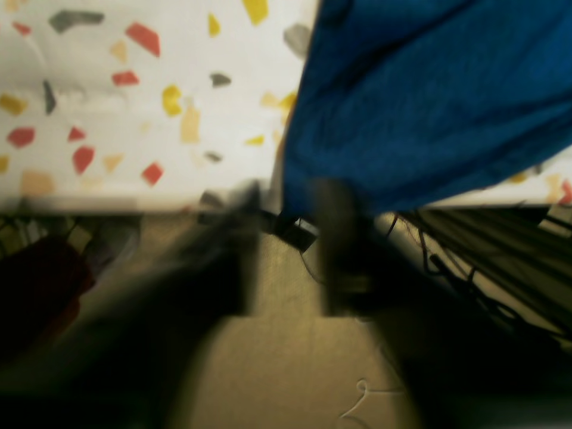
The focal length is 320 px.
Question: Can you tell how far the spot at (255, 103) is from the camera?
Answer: Roughly 15.2 centimetres.

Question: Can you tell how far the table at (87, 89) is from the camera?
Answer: Roughly 13.8 centimetres.

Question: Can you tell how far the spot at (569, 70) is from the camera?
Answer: Roughly 16.7 centimetres.

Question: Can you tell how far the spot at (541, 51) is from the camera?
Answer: Roughly 16.1 centimetres.

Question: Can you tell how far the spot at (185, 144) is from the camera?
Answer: Roughly 14.5 centimetres.

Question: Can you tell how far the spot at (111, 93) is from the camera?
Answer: Roughly 14.1 centimetres.

